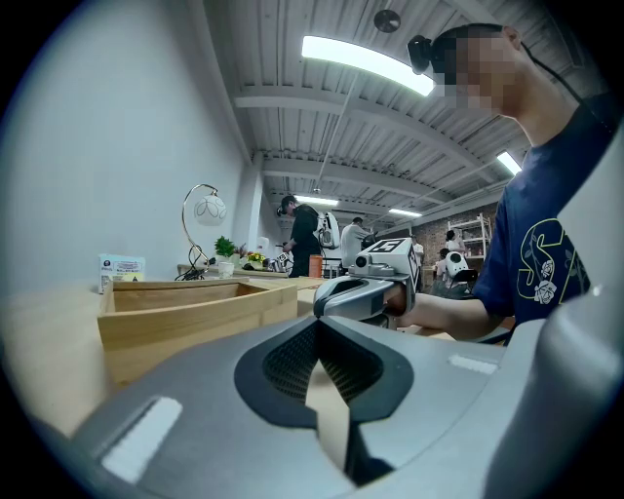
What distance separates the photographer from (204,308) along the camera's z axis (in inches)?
4.62

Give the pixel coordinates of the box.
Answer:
(195, 304)

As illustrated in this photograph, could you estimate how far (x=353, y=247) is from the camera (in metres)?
1.865

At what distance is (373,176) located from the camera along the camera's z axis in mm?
2903

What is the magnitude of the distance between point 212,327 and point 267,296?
8.6cm

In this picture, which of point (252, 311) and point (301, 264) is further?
point (301, 264)

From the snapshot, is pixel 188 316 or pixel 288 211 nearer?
pixel 188 316

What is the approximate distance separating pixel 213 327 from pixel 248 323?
0.157 ft

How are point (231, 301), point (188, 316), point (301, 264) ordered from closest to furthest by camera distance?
point (188, 316) < point (231, 301) < point (301, 264)

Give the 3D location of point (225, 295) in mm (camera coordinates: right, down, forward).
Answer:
(-190, 104, 282)

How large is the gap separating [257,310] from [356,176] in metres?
3.298

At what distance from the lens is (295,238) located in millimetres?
1498

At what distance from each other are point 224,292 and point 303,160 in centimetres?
311.5

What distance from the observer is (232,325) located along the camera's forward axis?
14.4cm

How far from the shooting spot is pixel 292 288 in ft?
0.820

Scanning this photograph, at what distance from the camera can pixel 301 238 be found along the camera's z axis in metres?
1.488

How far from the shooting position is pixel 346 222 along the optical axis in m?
4.947

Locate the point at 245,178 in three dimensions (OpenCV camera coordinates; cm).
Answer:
(-127.2, -128.6, 244.7)
